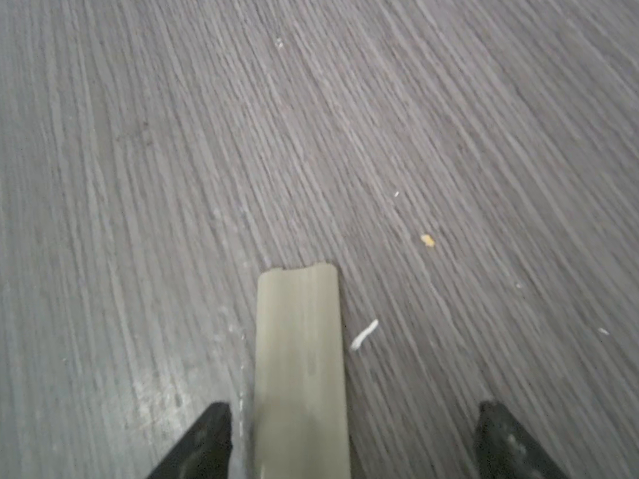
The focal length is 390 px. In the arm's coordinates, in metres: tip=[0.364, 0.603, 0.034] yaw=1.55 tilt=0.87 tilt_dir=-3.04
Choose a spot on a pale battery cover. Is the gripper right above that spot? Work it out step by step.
Pale battery cover: at (301, 377)
Where the gripper would land: (357, 418)
Error right in the picture ≈ -0.014 m
Error up in the picture ≈ 0.010 m
Picture right, in the arm's axes = (cos(yaw), sin(yaw)) = (cos(1.55), sin(1.55)) = (0.021, 1.000)
Picture up, in the arm's axes = (-sin(yaw), cos(yaw)) = (-1.000, 0.021)
Move = error right * picture right + error up * picture up = -0.014 * (0.021, 1.000) + 0.010 * (-1.000, 0.021) = (-0.010, -0.014) m
Goal = tip + move = (0.364, 0.603) + (-0.010, -0.014) = (0.354, 0.589) m
Distance to move = sqrt((-0.010)^2 + (-0.014)^2) = 0.017 m
Lined up (within 0.02 m)? 0.017 < 0.02, so yes
